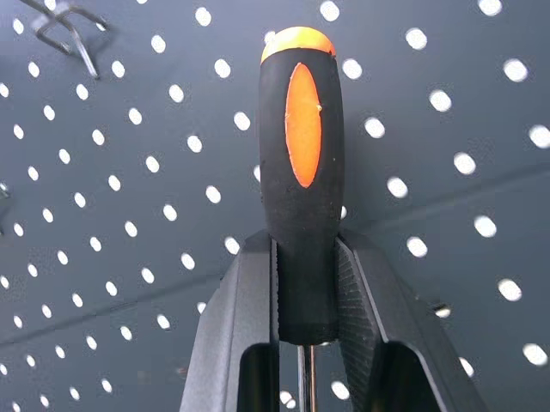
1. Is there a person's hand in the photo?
No, there is no hand in view.
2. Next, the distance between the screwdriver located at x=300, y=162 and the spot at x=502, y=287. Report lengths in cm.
9.5
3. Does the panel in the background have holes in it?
Yes, the panel is covered with rows of holes.
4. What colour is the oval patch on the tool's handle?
The oval patch is orange.
